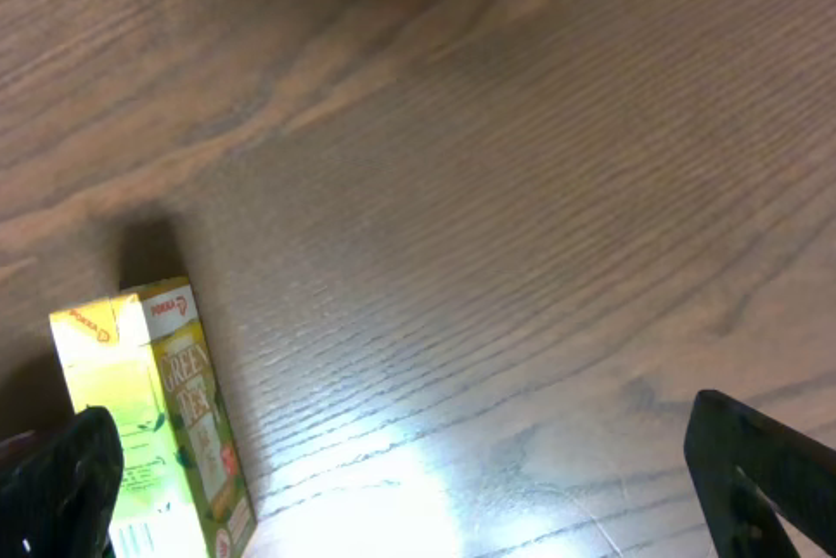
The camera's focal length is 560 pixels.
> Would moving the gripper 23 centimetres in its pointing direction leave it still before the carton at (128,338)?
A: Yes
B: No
B: No
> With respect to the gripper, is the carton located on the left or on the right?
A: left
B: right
A: left
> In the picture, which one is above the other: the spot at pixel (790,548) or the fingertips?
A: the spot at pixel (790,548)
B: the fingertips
B: the fingertips
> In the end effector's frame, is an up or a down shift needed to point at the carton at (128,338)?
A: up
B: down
B: down
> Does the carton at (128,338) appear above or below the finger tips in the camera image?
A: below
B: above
B: above
